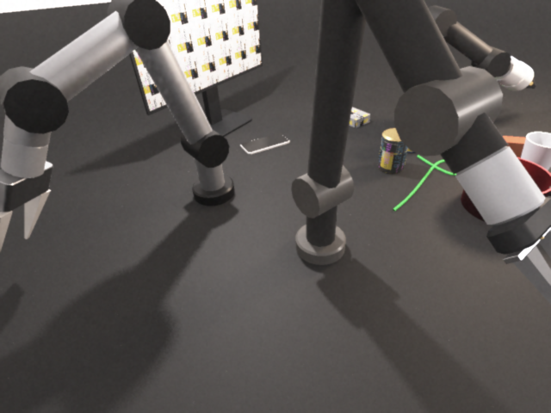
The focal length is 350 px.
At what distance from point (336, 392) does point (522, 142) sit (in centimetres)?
89.2

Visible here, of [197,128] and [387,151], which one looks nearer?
[197,128]

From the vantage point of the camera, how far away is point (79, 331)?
0.650 metres

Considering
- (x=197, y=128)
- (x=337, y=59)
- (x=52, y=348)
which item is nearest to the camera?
(x=337, y=59)

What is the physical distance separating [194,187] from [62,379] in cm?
51.4

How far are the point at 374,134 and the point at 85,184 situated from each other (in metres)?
0.937

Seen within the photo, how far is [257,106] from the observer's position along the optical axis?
4.755 feet

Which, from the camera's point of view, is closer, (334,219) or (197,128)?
(334,219)

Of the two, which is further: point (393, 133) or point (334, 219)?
point (393, 133)

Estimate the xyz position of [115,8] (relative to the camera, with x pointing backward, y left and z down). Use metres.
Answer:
(-0.632, 0.288, -0.357)

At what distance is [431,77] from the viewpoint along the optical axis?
39.3cm

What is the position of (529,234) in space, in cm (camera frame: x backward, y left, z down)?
(-36.0, -26.1, 2.9)

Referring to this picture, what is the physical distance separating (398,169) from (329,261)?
1.347ft

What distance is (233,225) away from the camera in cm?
86.3

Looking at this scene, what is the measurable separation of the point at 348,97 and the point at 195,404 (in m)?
0.524

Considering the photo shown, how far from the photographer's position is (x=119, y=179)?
41.70 inches

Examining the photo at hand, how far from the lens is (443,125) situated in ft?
1.258

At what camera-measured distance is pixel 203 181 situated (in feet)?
2.979

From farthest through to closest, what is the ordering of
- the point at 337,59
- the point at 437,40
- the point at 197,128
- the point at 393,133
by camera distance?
the point at 393,133, the point at 197,128, the point at 337,59, the point at 437,40

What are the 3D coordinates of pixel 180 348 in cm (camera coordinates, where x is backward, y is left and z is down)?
(-61.2, 16.6, 24.9)

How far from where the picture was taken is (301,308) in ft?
2.181

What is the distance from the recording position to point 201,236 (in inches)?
33.05

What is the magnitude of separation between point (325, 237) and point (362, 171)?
37.3cm
